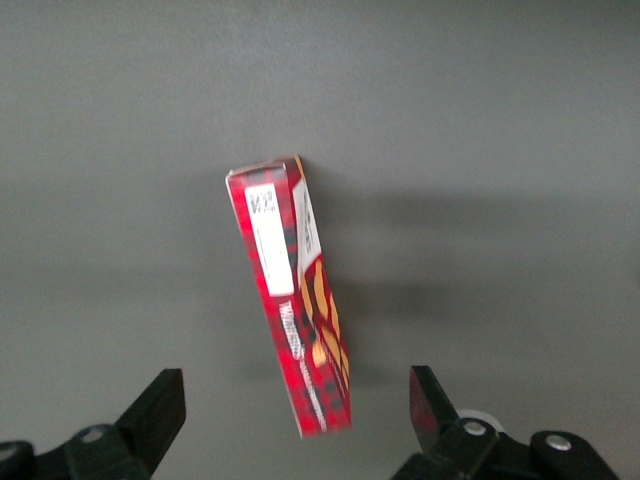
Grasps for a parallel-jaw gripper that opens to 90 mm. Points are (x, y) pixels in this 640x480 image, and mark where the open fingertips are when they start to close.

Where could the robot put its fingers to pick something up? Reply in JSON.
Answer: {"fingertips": [[246, 311], [347, 302]]}

